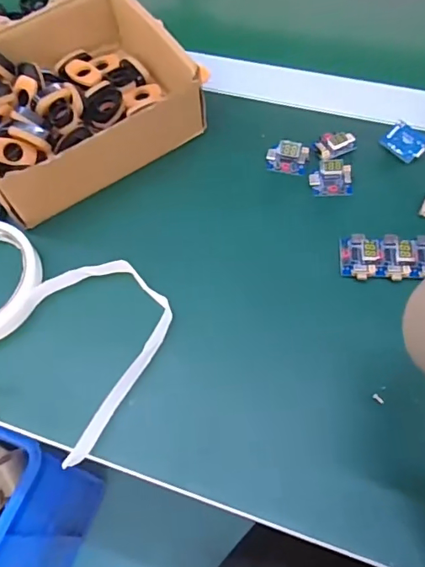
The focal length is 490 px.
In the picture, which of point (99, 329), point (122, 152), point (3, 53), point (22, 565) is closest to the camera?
point (99, 329)

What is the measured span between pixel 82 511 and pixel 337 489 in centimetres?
66.7

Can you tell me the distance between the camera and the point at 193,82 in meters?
0.352

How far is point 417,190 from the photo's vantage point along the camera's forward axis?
1.160 ft

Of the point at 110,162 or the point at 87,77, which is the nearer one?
the point at 110,162

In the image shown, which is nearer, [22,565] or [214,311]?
[214,311]

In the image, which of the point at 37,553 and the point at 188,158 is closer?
the point at 188,158

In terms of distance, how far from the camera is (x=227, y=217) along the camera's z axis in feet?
1.229

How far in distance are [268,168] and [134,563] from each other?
83.0 cm

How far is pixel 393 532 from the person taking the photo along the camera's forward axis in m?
0.317

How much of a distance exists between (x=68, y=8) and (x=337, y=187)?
0.263 m

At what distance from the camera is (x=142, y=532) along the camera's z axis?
0.921m

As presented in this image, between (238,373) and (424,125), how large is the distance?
24.0 cm

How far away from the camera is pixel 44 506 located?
712 millimetres

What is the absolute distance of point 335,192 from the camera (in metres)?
0.356

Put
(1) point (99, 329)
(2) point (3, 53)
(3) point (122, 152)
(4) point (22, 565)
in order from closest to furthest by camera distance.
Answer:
1. (1) point (99, 329)
2. (3) point (122, 152)
3. (2) point (3, 53)
4. (4) point (22, 565)

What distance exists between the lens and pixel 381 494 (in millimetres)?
323

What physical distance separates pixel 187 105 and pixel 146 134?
0.037 m

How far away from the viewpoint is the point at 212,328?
0.372m

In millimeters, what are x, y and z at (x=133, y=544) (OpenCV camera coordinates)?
(-145, 482, 918)

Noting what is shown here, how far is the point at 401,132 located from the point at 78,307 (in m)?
0.266

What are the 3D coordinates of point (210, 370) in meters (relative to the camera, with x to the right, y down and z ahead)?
(-0.001, 0.066, 0.374)

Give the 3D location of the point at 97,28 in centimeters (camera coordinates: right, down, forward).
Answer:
(-9.9, -22.0, 42.4)
